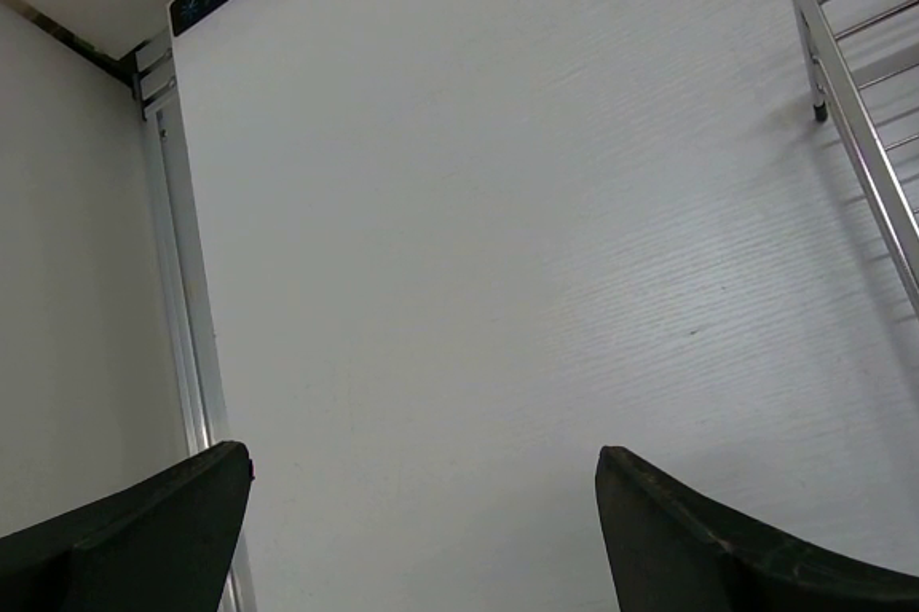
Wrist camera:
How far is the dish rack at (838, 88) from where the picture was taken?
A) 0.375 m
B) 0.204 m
B

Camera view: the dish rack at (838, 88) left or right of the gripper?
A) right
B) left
A

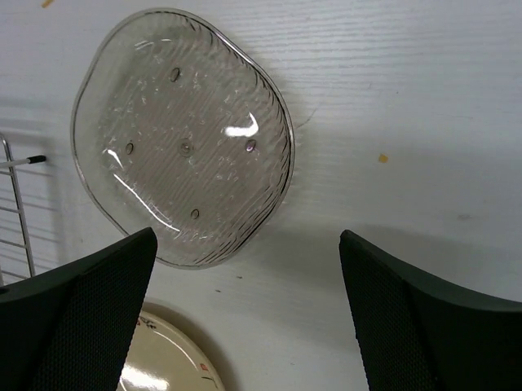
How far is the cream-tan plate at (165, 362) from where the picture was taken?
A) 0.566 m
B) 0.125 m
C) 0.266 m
C

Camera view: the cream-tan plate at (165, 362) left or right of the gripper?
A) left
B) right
A

